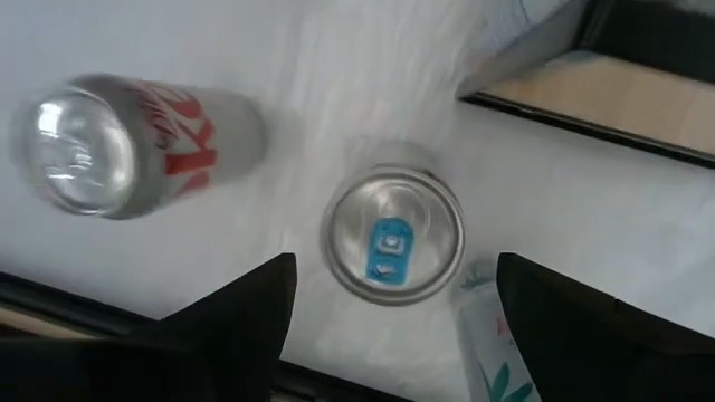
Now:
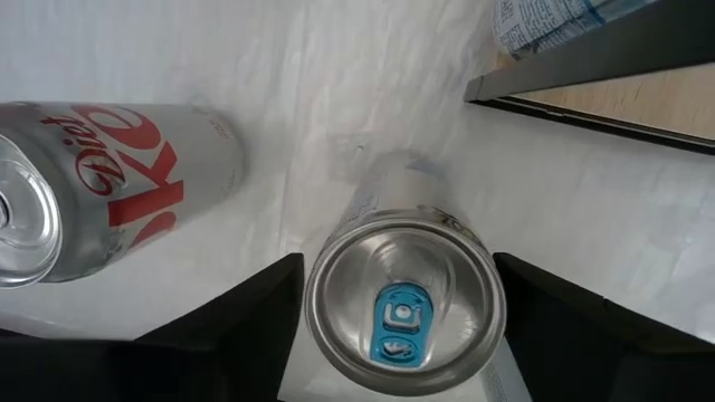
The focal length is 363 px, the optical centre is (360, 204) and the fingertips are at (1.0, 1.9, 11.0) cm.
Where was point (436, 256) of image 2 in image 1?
[417, 202]
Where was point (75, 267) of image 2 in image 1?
[134, 205]
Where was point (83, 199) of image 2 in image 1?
[149, 149]
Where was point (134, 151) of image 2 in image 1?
[185, 119]
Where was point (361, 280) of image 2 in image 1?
[360, 217]
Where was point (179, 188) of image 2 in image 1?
[213, 154]
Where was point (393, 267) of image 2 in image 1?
[385, 208]
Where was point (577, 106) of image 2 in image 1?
[544, 102]
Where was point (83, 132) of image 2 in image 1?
[151, 100]
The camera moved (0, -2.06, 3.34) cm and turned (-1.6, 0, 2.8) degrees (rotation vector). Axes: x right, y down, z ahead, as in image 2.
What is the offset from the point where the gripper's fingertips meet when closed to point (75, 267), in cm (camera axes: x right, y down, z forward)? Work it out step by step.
Same point in image 1: (134, 205)
Lens distortion: small
Corrected for the turn = (134, 205) rotated by (1.6, 0, -2.8) degrees = (134, 206)
Disparity in y = 206 − 267 = -61 px
Pixels from centre = 206 − 204 = 2 px
Depth = (focal length × move down − pixels from centre × move ahead) / disparity = (363 × (-2.06) − 2 × 3.34) / (-61) = (-747.78 − 6.68) / (-61) = -754.46 / (-61) = 12.4 cm
Right of the camera ≈ -9.9 cm
Down from the camera ≈ 2.2 cm
Offset = (right, down, depth) − fingertips = (-9.9, 2.2, 12.4) − (1.0, 1.9, 11.0) = (-10.9, 0.3, 1.4) cm
Between the fingers? no
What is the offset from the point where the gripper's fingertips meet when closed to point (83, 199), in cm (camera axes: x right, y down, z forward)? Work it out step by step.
Same point in image 1: (149, 149)
Lens distortion: small
Corrected for the turn = (149, 149) rotated by (1.6, 0, -2.8) degrees = (145, 149)
Disparity in x = 145 − 83 = 62 px
Pixels from centre = 145 − 360 = -215 px
Depth = (focal length × move right − pixels from centre × move ahead) / disparity = (363 × 0 − (-215) × 3.34) / 62 = (0 − (-718.1)) / 62 = 718.1 / 62 = 11.6 cm
Right of the camera ≈ -9.0 cm
Down from the camera ≈ -0.2 cm
Offset = (right, down, depth) − fingertips = (-9.0, -0.2, 11.6) − (1.0, 1.9, 11.0) = (-10.0, -2.1, 0.6) cm
Between the fingers? no
